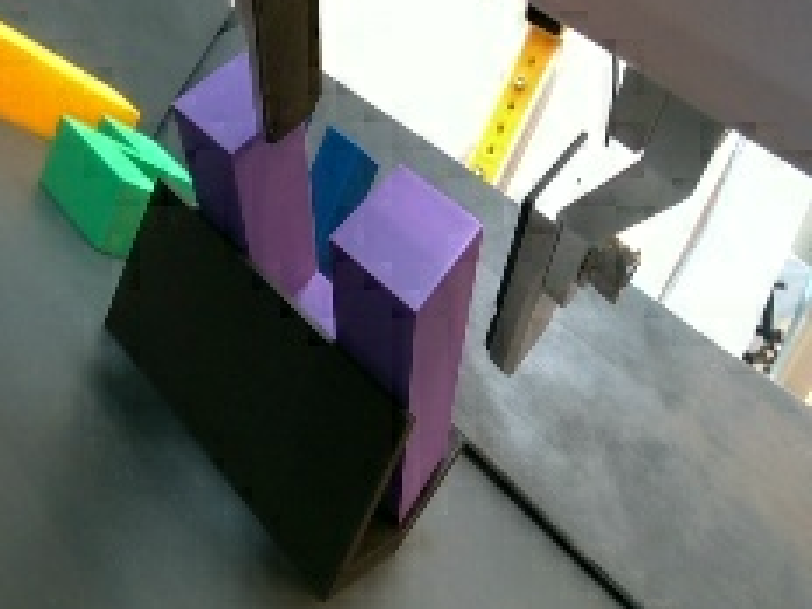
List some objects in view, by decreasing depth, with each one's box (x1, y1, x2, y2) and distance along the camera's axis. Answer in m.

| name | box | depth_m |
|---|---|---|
| yellow block | [469, 24, 564, 186] | 0.562 |
| blue block | [312, 126, 378, 276] | 0.362 |
| green block | [98, 119, 196, 206] | 0.343 |
| green block | [42, 119, 154, 256] | 0.271 |
| purple block | [294, 273, 336, 340] | 0.219 |
| purple block | [175, 52, 315, 298] | 0.177 |
| black holder | [105, 186, 462, 598] | 0.171 |
| purple block | [332, 168, 483, 522] | 0.141 |

